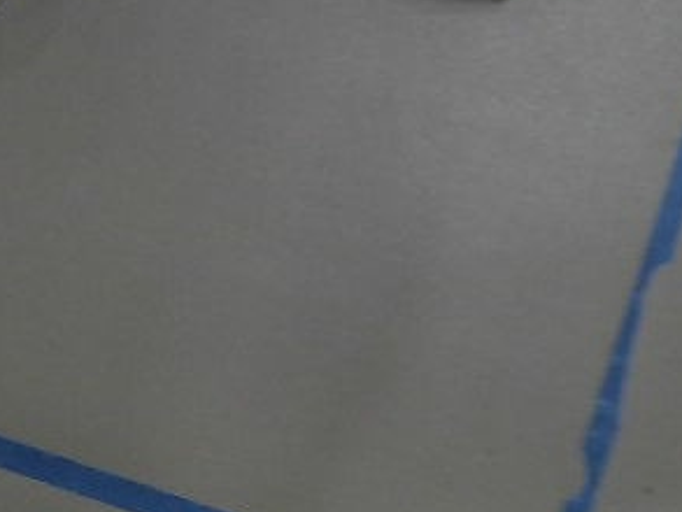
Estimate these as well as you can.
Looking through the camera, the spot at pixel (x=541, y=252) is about 37.4 centimetres away.
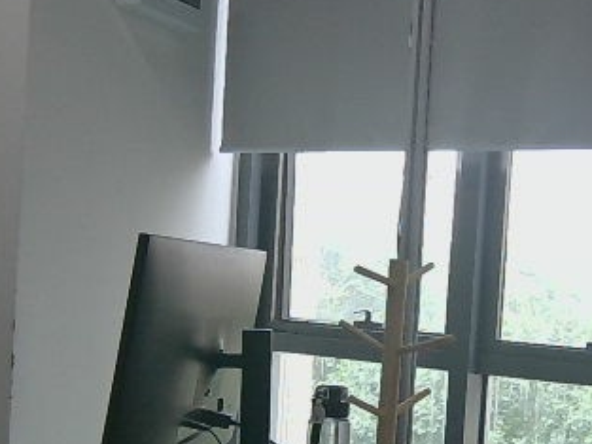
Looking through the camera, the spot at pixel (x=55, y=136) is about 256.6 centimetres away.
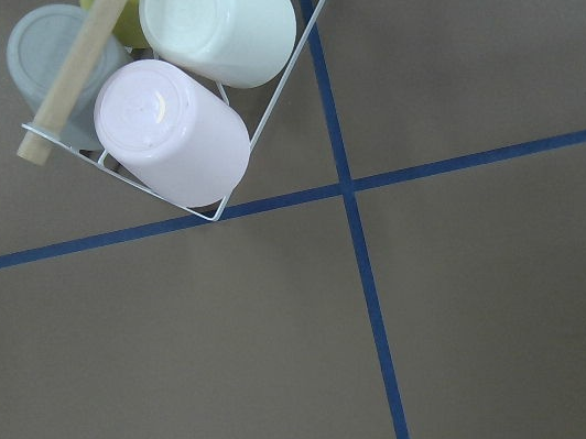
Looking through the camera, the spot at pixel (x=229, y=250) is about 41.7 centimetres away.
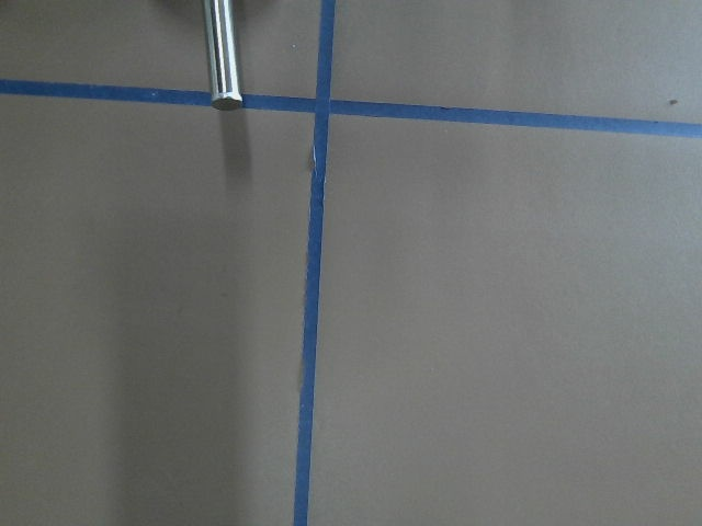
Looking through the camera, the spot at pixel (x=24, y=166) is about 35.2 centimetres away.
